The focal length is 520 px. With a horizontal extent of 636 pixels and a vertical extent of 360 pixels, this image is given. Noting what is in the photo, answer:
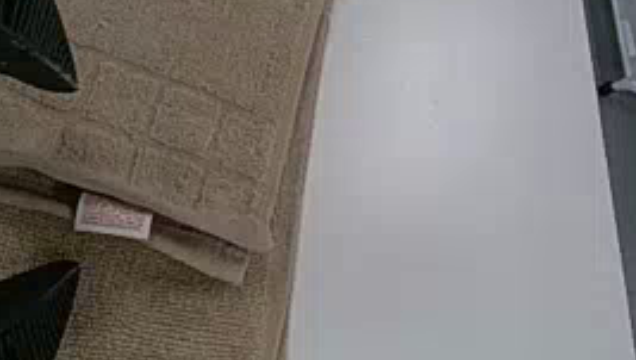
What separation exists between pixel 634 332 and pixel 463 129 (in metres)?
1.494

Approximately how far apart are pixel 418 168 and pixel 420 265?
0.052 m

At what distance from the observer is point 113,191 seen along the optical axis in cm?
19.2

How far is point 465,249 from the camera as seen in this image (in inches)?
10.95

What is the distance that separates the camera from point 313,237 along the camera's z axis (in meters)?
0.245

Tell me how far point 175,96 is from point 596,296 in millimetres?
252

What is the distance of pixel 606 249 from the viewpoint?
0.318 metres

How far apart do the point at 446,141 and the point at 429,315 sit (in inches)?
3.79

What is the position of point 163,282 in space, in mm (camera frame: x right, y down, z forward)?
(-61, 40, 199)

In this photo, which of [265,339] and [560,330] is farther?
[560,330]

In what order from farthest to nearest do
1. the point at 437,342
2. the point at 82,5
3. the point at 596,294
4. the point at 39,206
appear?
the point at 596,294 > the point at 437,342 > the point at 82,5 > the point at 39,206

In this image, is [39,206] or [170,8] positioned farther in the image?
[170,8]

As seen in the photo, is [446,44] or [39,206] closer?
[39,206]

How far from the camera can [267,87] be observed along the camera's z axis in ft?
0.788

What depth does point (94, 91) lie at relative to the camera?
0.202 m

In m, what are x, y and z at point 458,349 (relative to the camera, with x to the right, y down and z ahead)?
(0.067, 0.082, 0.258)

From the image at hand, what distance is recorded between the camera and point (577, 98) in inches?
13.89

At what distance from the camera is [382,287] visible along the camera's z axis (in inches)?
9.94

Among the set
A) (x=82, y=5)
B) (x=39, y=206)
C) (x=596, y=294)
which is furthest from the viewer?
(x=596, y=294)

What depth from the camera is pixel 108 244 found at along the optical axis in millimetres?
195

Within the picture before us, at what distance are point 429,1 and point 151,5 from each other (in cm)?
17.9

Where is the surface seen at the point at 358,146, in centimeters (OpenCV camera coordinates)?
(2.0, -1.7, 27.0)
